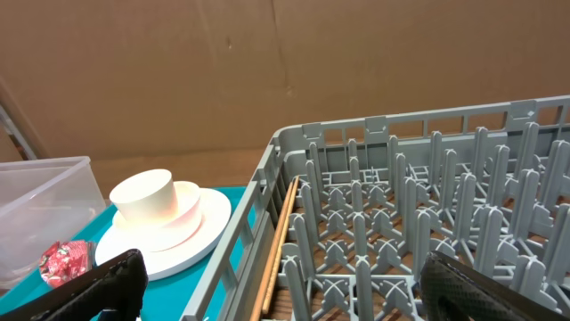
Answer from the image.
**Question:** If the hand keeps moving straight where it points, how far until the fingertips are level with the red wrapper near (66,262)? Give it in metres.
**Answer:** Roughly 0.211 metres ahead of the tips.

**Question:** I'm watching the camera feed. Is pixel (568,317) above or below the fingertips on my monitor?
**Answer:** In the frame, pixel (568,317) is below the fingertips.

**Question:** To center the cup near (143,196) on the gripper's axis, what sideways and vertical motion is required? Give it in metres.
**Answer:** To center the cup near (143,196) on the tool axis, the gripper moves 0.172 metres left and 0.117 metres down.

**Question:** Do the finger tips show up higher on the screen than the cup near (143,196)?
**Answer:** No.

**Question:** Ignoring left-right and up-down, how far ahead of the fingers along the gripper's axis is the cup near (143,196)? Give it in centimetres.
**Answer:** I'd say 22.8 centimetres.

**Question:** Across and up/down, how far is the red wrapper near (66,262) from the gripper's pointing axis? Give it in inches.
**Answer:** It's 11.2 inches left and 8.2 inches down in the gripper's frame.

